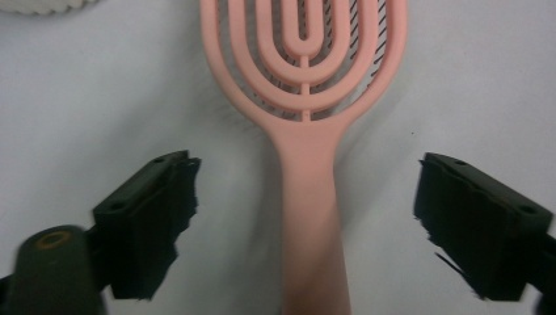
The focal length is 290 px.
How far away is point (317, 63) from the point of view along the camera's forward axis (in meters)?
0.109

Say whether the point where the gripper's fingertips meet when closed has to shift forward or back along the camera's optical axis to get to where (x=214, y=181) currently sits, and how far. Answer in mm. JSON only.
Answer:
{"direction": "forward", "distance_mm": 19}

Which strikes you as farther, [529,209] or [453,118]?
[453,118]

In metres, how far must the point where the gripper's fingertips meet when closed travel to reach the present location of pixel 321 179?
0.009

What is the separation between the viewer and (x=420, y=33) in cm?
13.6

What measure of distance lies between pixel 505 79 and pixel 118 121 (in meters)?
0.185

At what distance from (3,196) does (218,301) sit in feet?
0.364

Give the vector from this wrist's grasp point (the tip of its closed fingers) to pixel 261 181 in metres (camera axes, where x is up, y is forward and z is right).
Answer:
(-0.004, 0.019, -0.017)

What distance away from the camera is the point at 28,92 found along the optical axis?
5.24 inches

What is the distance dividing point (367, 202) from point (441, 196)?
0.051m

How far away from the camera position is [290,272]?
0.343 feet

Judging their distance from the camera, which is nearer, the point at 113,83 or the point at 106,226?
the point at 106,226

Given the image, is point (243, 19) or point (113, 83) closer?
point (243, 19)

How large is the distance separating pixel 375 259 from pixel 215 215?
0.077 m

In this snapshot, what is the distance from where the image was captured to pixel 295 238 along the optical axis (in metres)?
0.106

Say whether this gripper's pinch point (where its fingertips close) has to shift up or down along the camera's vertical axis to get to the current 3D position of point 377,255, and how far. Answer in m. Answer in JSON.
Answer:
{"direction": "down", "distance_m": 0.038}

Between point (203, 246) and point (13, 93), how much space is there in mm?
115

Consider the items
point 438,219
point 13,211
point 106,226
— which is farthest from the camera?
point 13,211

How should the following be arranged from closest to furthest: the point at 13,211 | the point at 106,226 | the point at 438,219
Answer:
the point at 106,226, the point at 438,219, the point at 13,211

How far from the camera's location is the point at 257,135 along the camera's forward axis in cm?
13.4

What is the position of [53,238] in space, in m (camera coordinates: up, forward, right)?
(-0.017, 0.060, -0.048)

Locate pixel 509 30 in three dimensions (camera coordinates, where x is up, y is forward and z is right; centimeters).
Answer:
(6.1, 13.6, 11.2)

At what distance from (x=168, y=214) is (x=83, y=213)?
0.081m

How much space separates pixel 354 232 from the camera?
5.23 inches

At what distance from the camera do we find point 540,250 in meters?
0.062

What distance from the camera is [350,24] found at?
0.106 metres

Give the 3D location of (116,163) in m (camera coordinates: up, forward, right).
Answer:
(-0.003, 0.132, -0.076)
